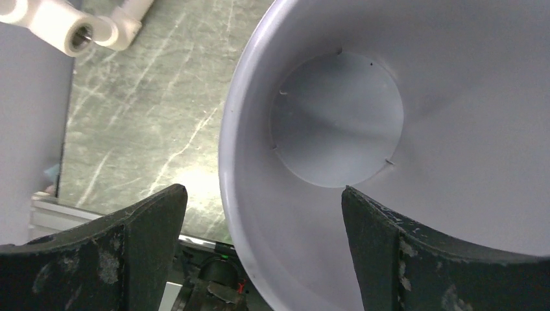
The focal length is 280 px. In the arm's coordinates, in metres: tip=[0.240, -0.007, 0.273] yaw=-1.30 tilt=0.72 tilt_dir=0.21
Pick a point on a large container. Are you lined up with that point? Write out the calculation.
Large container: at (388, 98)
Going straight down, the gripper lands at: (261, 139)
Error right in the image: about 0.184 m
Error up in the image: about 0.060 m
Image right, in the arm's axes = (cos(yaw), sin(yaw)) = (cos(-1.30), sin(-1.30)) = (0.267, -0.964)
Image up, in the arm's axes = (-sin(yaw), cos(yaw)) = (0.964, 0.267)
Move = error right * image right + error up * image up = 0.184 * (0.267, -0.964) + 0.060 * (0.964, 0.267) = (0.107, -0.161) m
Target = tip + move = (0.240, -0.007) + (0.107, -0.161) = (0.347, -0.168) m
Length of the move = sqrt(0.107^2 + (-0.161)^2) = 0.193 m
Lined up (within 0.02 m)? 0.193 >= 0.02, so no
